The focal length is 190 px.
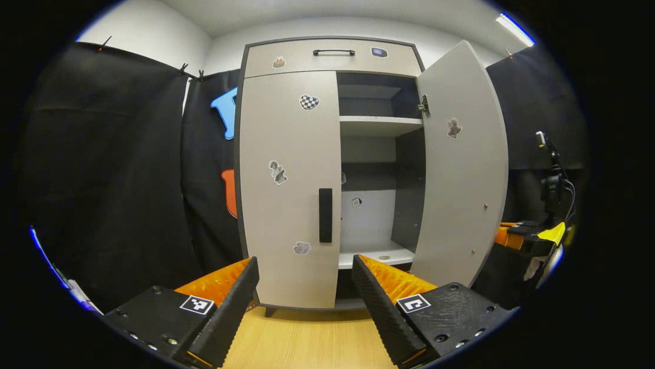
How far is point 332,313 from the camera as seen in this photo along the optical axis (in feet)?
1.89

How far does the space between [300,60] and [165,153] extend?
2.641ft

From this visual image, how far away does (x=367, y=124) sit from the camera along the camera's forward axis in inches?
18.38

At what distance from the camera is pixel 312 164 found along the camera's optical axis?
429 millimetres

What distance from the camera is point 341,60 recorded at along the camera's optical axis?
15.73 inches

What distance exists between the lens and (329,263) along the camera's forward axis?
468 mm

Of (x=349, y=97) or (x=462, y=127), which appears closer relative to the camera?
(x=462, y=127)

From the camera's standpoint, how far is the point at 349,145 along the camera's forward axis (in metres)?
0.69

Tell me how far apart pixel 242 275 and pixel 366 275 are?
84mm

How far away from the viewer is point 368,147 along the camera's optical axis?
2.280 feet

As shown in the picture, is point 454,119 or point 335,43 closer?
point 454,119

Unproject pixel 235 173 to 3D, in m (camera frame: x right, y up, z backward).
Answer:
(-0.223, 0.030, -0.423)

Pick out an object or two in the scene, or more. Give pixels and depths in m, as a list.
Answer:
- shoe cabinet (335, 56): 0.398 m

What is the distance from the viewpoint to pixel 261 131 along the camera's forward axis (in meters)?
0.41

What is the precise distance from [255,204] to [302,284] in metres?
0.30

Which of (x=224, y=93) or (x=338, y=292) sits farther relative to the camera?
(x=224, y=93)

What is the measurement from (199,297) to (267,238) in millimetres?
402

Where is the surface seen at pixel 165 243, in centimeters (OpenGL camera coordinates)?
(-79.4, -34.9, -64.4)
